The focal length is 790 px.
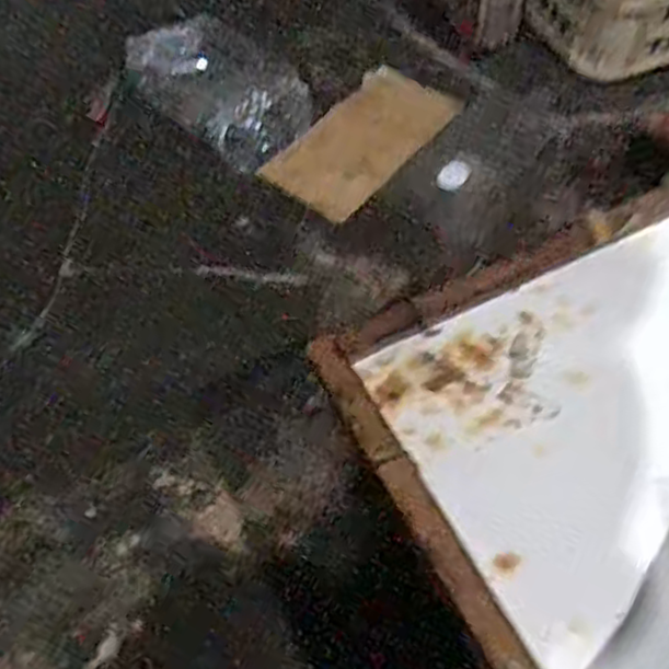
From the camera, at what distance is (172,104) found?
2.989 ft

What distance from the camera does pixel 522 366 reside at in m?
0.51

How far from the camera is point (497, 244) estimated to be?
904 mm

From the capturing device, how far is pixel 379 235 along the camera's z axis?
906 millimetres

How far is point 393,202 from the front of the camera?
3.066 ft

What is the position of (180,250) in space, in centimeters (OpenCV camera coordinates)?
(-16.3, -8.9, 83.3)

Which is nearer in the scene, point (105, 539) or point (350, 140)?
point (105, 539)

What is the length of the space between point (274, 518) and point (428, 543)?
274 mm

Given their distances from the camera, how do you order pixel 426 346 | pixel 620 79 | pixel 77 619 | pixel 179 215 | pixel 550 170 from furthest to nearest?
1. pixel 620 79
2. pixel 550 170
3. pixel 179 215
4. pixel 77 619
5. pixel 426 346

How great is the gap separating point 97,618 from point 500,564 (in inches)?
14.78

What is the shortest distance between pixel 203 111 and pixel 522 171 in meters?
0.39

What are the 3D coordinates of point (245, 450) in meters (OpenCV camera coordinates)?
(-0.082, 0.107, 0.731)

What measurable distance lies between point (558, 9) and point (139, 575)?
2.857ft

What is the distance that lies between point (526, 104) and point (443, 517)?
0.72m

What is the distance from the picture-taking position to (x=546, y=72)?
1.07 meters

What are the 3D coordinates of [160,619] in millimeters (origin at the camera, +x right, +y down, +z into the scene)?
(-142, 232, 648)

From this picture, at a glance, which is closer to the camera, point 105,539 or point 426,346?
point 426,346

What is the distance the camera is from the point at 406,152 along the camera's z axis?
96.6 cm

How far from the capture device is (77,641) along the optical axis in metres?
0.65

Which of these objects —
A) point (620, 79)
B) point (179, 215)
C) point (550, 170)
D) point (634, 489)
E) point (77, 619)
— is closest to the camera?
point (634, 489)

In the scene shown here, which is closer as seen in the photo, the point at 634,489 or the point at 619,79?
the point at 634,489

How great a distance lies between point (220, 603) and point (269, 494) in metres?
0.10

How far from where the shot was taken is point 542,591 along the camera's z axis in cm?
42.9
